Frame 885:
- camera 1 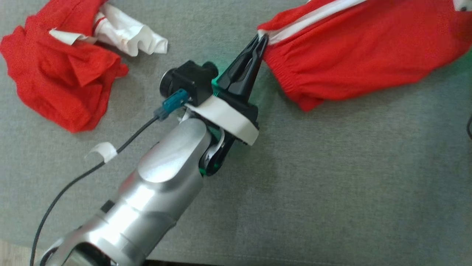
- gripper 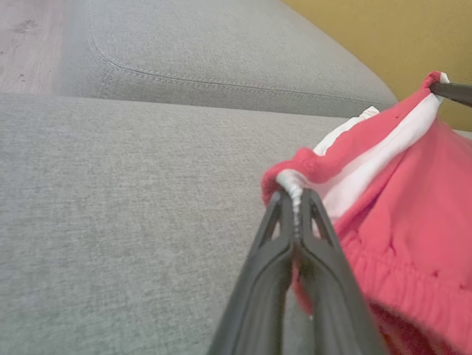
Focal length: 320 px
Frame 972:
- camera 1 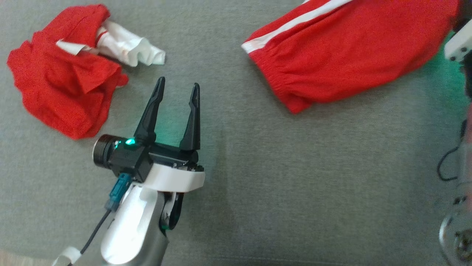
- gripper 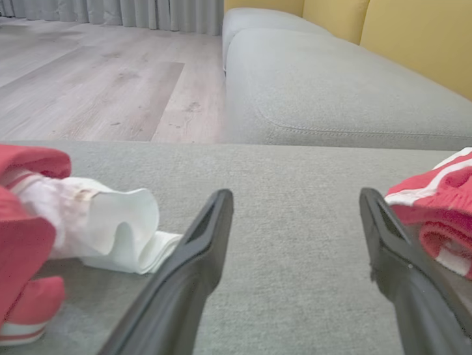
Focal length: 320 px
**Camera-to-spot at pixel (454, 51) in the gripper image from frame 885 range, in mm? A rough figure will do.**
525

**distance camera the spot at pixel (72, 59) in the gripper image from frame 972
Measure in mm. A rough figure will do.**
2028

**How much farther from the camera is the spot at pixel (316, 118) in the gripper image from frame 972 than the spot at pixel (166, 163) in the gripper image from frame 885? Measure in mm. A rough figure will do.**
309

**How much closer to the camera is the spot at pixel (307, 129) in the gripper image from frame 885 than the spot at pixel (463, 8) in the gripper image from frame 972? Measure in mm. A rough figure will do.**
468

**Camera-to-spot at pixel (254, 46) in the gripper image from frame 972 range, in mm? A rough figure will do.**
975

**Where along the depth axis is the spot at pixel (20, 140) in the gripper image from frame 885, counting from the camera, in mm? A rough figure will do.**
189

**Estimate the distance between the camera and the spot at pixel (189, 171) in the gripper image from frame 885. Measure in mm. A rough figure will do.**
193

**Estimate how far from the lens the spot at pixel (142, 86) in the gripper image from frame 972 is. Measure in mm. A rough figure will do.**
1693

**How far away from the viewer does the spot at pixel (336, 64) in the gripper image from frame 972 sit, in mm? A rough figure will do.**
734

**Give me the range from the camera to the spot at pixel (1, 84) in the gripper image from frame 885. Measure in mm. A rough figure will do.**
871

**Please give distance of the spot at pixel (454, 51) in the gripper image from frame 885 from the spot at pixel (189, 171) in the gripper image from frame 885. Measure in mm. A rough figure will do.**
592

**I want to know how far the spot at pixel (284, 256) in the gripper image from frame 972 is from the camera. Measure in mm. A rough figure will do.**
187

